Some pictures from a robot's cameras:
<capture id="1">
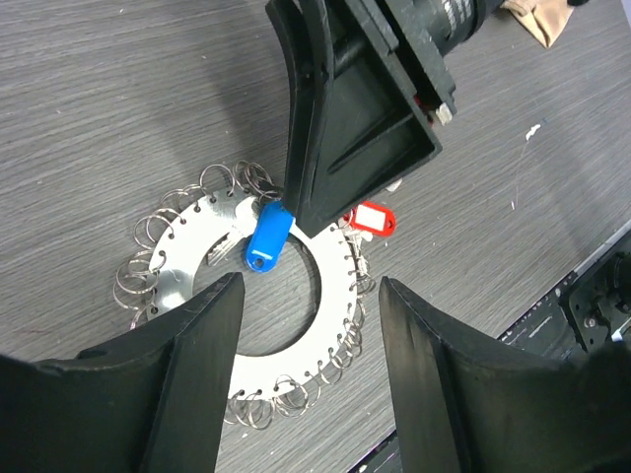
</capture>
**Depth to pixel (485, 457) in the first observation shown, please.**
6.4 cm

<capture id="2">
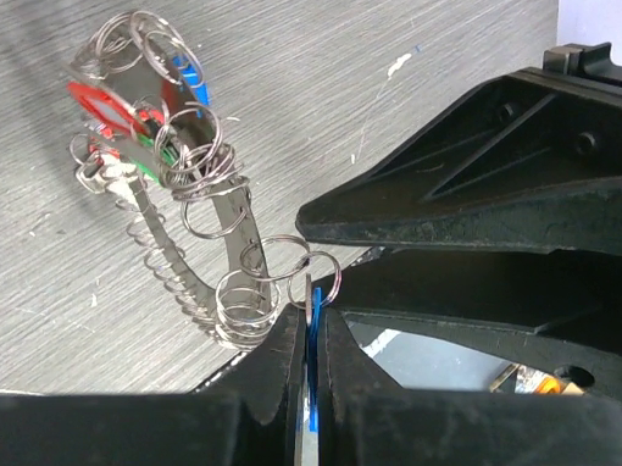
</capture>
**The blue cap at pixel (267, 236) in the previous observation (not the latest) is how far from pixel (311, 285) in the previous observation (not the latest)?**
5.1 cm

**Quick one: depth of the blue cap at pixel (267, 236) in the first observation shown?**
25.1 cm

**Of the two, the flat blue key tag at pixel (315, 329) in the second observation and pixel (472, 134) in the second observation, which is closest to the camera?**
The flat blue key tag at pixel (315, 329) in the second observation

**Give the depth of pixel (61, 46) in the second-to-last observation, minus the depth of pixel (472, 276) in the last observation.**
7.9 cm

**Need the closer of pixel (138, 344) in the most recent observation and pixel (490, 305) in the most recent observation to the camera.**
Pixel (490, 305) in the most recent observation

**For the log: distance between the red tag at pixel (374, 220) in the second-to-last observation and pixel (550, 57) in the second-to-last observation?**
32.2 cm

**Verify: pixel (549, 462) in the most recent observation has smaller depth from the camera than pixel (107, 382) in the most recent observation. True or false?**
True

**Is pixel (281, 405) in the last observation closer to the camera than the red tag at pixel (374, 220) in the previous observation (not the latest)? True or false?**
True

